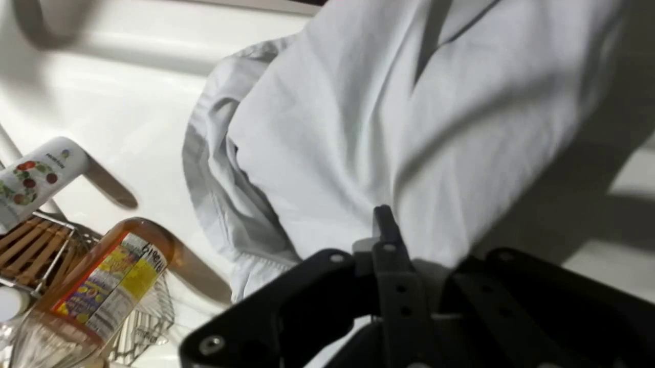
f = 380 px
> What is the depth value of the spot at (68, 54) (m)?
The camera is 0.293 m from the spot at (68, 54).
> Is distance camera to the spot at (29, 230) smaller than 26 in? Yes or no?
yes
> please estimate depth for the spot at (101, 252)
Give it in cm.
Somewhere near 36.7 cm.
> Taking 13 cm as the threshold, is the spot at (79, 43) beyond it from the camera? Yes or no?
yes
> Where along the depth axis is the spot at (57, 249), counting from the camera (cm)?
42.4 cm, roughly.
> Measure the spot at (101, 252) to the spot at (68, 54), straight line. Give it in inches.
Best guess: 7.3 in.
